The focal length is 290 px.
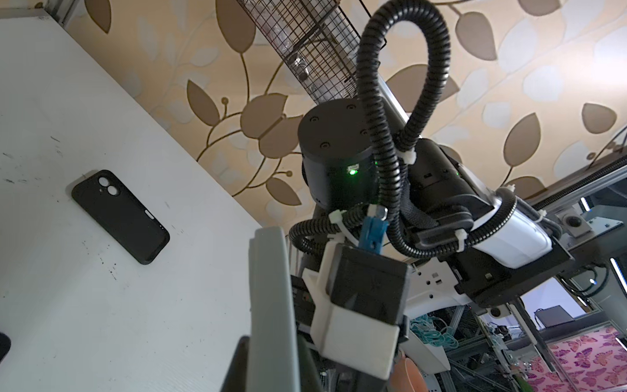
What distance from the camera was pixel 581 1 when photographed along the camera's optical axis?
0.59m

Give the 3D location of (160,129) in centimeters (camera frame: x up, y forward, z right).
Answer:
(13.8, 60.0, -34.2)

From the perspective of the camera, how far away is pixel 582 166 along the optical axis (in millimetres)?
749

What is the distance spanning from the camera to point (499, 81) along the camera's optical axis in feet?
2.14

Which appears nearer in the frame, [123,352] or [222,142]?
[123,352]

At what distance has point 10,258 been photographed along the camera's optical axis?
277 millimetres

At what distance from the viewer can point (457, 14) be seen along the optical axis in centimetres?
58.8

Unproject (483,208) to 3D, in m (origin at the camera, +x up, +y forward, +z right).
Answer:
(-0.009, 0.264, 0.138)

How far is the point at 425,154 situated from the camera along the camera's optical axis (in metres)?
0.28

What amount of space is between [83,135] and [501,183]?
0.89m

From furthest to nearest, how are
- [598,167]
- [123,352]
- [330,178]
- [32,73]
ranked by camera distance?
[598,167], [32,73], [123,352], [330,178]

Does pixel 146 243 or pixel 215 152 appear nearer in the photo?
pixel 146 243

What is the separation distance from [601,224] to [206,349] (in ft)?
2.85

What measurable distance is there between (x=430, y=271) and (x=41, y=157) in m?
0.59

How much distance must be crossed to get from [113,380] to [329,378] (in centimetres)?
29.1

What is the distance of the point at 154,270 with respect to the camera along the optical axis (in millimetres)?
421

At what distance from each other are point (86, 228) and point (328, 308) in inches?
15.69

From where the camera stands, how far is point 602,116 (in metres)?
0.69

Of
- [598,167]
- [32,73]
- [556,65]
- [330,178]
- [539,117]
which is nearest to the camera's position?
[330,178]

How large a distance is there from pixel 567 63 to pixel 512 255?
1.591 feet

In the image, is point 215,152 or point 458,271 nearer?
point 458,271

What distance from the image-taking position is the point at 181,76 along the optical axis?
62.5 centimetres

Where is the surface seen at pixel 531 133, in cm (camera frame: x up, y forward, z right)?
(13.0, 70.8, 46.6)
